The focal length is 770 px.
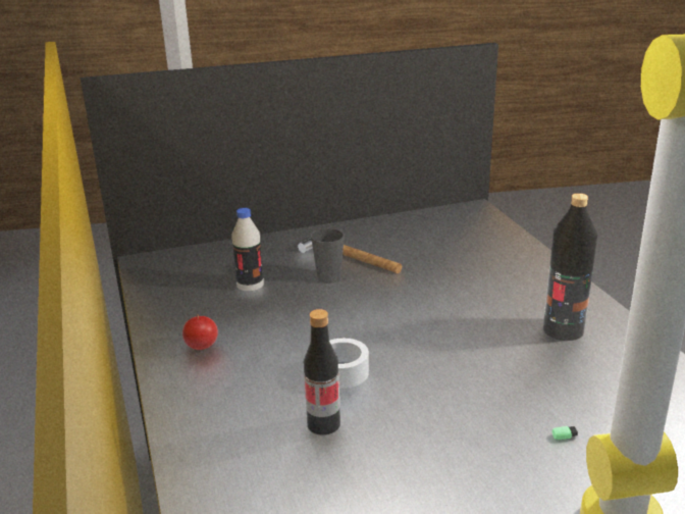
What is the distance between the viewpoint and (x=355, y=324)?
1.686 metres

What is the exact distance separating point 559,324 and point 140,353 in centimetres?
87.1

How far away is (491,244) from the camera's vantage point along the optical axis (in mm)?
2020

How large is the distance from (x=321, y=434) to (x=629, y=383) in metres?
0.565

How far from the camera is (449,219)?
7.103 ft

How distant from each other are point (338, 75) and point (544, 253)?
70.1cm

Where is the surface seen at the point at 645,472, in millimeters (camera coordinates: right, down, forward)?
(425, 302, 1057)

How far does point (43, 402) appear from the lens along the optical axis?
589 mm

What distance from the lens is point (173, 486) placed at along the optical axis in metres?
1.265

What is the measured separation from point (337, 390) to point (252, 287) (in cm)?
55.2

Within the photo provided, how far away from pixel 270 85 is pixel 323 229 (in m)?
0.397

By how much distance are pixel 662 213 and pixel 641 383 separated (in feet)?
0.799

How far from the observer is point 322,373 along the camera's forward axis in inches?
51.38

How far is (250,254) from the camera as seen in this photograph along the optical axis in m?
1.791

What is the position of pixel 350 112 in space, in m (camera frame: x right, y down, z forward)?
(0.021, -0.381, 2.040)

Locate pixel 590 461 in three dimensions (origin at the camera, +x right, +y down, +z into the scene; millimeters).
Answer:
(369, 304, 1127)

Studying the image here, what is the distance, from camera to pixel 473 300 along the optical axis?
5.788ft

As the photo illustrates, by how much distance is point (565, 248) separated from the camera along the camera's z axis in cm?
151.5
